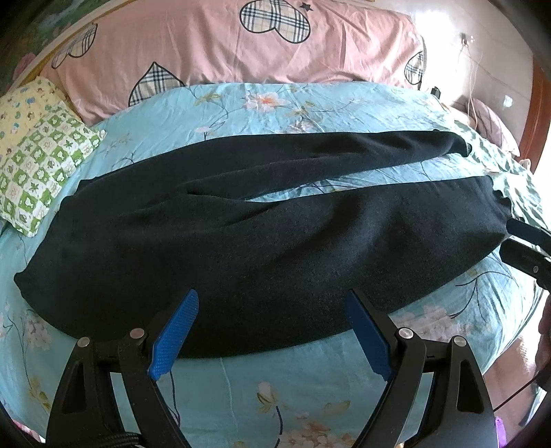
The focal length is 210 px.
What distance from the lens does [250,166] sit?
0.258m

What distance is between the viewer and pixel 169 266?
176 mm

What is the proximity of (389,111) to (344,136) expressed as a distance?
10.18 inches

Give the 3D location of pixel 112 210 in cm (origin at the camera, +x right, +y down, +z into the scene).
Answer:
(-21.1, -2.7, 22.2)

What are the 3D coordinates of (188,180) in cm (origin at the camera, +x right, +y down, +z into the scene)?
(-10.2, -6.2, 24.4)

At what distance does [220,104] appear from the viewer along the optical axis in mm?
439

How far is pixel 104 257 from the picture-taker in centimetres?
18.2

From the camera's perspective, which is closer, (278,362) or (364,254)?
(278,362)

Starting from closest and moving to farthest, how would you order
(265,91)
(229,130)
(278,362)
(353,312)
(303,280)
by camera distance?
(353,312)
(278,362)
(303,280)
(229,130)
(265,91)

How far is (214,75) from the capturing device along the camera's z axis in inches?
18.31

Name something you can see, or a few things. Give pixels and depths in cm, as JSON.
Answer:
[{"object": "floral-sheeted bed", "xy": [276, 389], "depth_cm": 11.8}, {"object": "black pants", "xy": [241, 241], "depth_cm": 19.0}]

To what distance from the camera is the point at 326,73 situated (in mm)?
525

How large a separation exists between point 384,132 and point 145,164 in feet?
1.204

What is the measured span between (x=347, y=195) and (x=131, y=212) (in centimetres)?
25.6

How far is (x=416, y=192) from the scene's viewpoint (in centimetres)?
20.9

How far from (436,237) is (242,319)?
206 millimetres

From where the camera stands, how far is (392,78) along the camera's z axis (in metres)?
0.556

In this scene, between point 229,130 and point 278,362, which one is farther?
point 229,130
